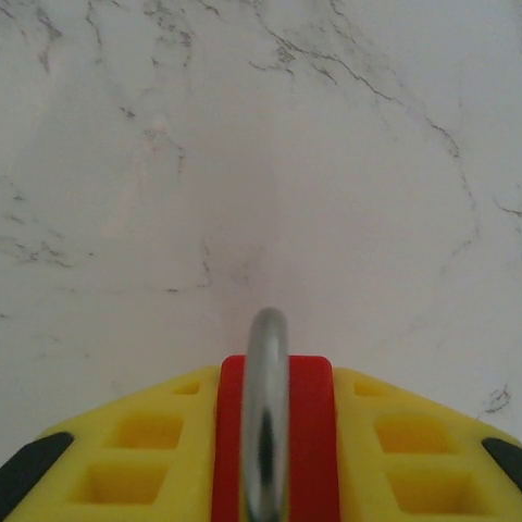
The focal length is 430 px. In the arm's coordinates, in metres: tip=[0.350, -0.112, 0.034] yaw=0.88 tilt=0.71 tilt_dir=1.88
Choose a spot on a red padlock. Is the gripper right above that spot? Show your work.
Red padlock: at (307, 435)
Where the gripper would land: (276, 391)
Error right in the image ≈ -0.004 m
Error up in the image ≈ -0.002 m
Image right, in the arm's axes = (cos(yaw), sin(yaw)) = (cos(0.88), sin(0.88)) = (0.637, 0.771)
Image up, in the arm's axes = (-sin(yaw), cos(yaw)) = (-0.771, 0.637)
Move = error right * image right + error up * image up = -0.004 * (0.637, 0.771) + (-0.002) * (-0.771, 0.637) = (-0.001, -0.004) m
Goal = tip + move = (0.350, -0.112) + (-0.001, -0.004) = (0.349, -0.116) m
Distance to move = sqrt((-0.001)^2 + (-0.004)^2) = 0.004 m
Lined up (within 0.02 m)? 0.004 < 0.02, so yes
